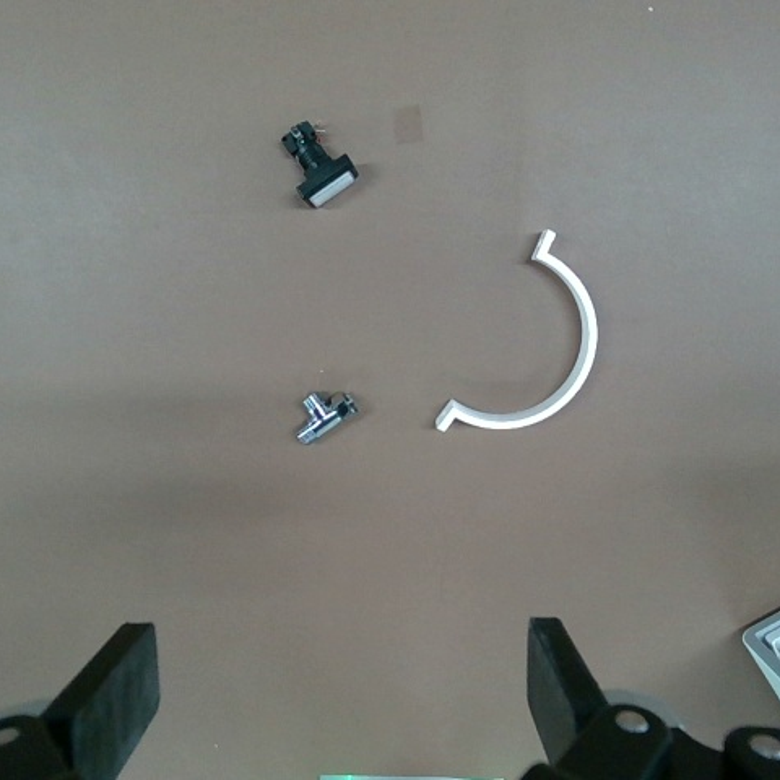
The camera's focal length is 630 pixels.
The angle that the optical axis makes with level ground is 80°.
